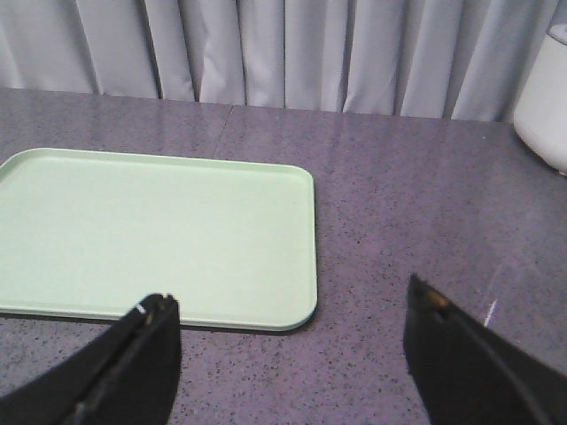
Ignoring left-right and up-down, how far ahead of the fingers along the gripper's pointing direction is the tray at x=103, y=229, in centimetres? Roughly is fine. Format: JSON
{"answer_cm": 31}
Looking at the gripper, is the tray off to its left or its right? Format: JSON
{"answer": "left"}
